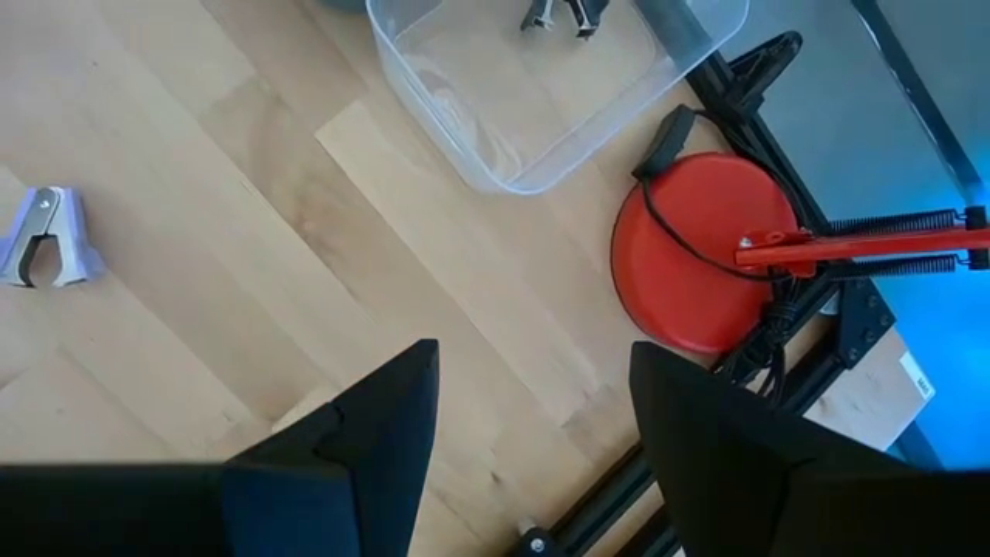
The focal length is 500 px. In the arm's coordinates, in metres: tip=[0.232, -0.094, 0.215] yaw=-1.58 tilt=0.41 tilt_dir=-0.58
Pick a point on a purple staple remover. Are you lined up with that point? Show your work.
Purple staple remover: pixel (50, 214)
Going straight down, the gripper lands at: (429, 297)
Offset right in the image ≈ -0.206 m
Offset up in the image ≈ 0.049 m
Image right, in the arm's axes = (cos(yaw), sin(yaw)) = (cos(-1.58), sin(-1.58)) = (-0.009, -1.000)
Image up, in the arm's axes = (-sin(yaw), cos(yaw)) = (1.000, -0.009)
Move = offset right × image right + offset up × image up = -0.206 × (-0.009, -1.000) + 0.049 × (1.000, -0.009) = (0.051, 0.206) m
New position = tip + move = (0.232, -0.094) + (0.051, 0.206) = (0.283, 0.112) m
Length of the move = √(0.051² + 0.206²) = 0.212 m
Lined up (within 0.02 m)? 0.212 ≥ 0.02, so no
